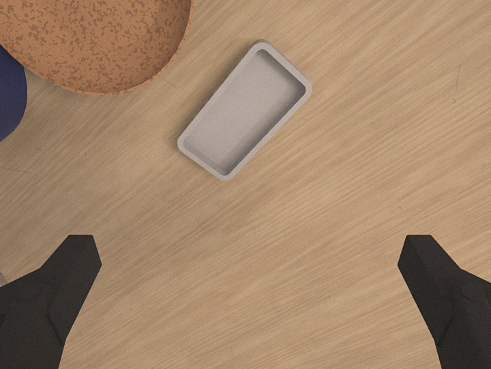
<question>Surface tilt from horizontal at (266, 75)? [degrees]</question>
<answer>0</answer>
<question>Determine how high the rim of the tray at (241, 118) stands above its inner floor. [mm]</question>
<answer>8</answer>
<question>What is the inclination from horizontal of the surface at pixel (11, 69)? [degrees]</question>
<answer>87</answer>
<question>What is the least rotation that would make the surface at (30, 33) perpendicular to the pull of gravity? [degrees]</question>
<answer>43</answer>
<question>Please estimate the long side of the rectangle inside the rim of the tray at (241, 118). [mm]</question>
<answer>66</answer>
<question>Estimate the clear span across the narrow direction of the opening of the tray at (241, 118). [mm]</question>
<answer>31</answer>
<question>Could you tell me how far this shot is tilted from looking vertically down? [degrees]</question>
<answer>31</answer>
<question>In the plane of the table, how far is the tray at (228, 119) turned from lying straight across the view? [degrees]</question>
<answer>50</answer>
